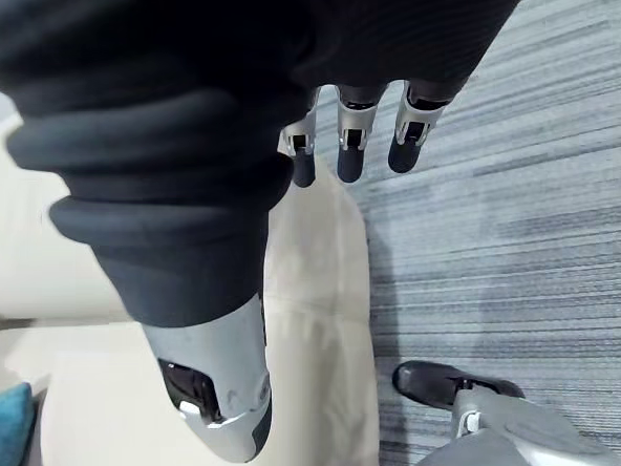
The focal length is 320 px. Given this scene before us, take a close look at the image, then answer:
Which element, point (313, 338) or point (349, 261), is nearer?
point (313, 338)

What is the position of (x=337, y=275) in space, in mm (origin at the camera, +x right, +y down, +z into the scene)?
(46, 74, 547)

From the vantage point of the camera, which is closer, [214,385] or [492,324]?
[214,385]

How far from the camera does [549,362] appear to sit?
500 mm

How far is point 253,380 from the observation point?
0.08 meters

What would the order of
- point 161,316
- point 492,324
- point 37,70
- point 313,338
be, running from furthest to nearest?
point 492,324 > point 313,338 > point 161,316 > point 37,70

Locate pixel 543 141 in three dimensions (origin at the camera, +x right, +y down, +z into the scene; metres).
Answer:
(0.446, -0.175, 0.619)

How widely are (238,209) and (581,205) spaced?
693 mm

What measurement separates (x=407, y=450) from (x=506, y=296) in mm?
315

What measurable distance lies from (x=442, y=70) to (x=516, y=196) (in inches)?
24.77

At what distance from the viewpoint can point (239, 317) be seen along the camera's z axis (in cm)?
7.0

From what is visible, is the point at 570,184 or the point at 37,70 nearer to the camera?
the point at 37,70

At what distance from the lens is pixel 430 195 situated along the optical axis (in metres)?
0.68

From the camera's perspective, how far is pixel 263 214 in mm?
63

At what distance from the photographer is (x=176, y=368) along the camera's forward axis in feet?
0.23

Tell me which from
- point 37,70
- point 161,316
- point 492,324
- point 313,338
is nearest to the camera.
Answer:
point 37,70

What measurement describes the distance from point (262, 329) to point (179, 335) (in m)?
0.02

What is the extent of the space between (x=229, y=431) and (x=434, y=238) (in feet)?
2.05

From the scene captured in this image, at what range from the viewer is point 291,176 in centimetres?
6.9

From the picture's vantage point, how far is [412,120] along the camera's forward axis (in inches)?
5.69

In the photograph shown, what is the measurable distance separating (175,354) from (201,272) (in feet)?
0.07

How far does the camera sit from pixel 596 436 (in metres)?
0.45

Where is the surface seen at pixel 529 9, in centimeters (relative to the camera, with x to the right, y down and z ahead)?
(49.7, -50.7, 73.3)
